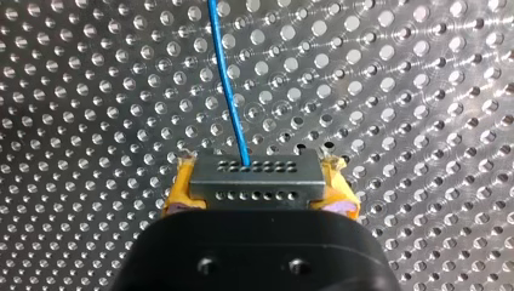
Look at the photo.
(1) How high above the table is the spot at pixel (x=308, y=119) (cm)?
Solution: 0.0 centimeters
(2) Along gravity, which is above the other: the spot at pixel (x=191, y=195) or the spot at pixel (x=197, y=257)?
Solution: the spot at pixel (x=197, y=257)
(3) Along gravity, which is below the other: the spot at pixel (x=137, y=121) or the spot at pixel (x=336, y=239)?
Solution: the spot at pixel (x=137, y=121)
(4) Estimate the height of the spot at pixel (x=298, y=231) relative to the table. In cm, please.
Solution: 17.6 centimeters
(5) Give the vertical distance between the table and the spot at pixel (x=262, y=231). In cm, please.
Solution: 17.8 centimeters
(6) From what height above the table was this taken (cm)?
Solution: 24.6 centimeters
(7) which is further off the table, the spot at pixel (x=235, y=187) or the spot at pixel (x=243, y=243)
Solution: the spot at pixel (x=243, y=243)
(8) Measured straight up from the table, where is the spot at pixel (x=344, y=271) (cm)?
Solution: 18.6 centimeters
